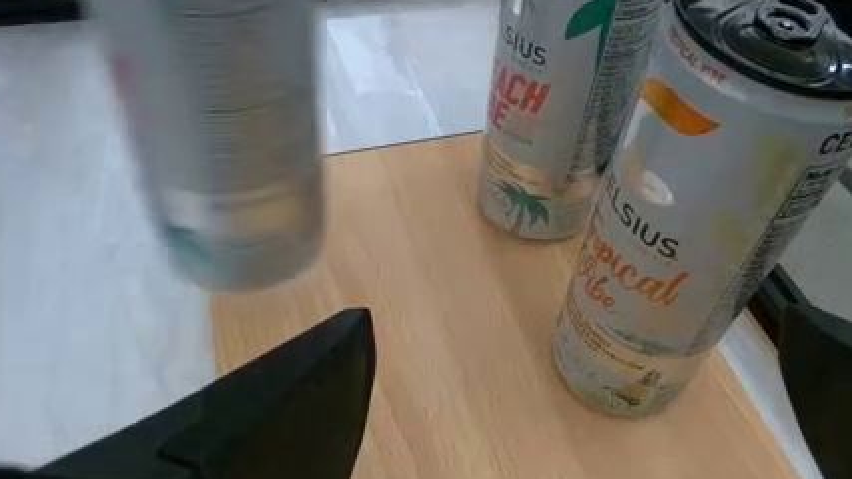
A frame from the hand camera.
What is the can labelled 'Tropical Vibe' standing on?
A light wooden board
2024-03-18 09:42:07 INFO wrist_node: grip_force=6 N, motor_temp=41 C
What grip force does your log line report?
6 N
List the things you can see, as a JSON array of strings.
["Celsius Tropical Vibe can", "second Celsius can", "blurry can", "light wooden board", "pale grey surface", "black gripper fingers"]
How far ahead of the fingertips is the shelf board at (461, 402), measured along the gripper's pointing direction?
11 cm
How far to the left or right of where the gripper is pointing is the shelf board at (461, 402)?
left: 3 cm
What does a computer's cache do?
It keeps frequently used data close at hand so that it can be accessed faster.
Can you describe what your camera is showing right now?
Drink cans are near a light wooden board, with one can blurred on the left and dark gripper parts at the bottom and right edges.
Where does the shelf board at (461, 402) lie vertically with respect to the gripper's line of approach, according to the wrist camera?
down: 9 cm
